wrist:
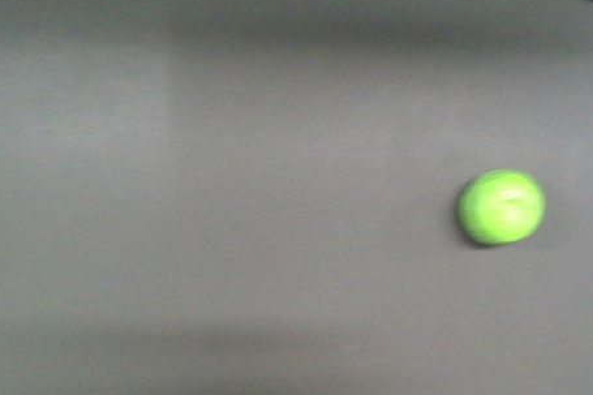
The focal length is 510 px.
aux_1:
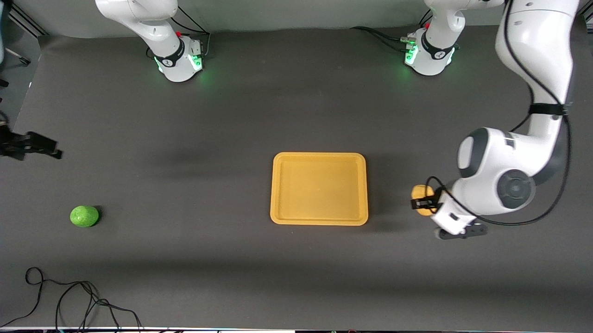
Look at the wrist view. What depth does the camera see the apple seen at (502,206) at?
461 mm

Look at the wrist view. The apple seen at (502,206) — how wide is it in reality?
84 mm

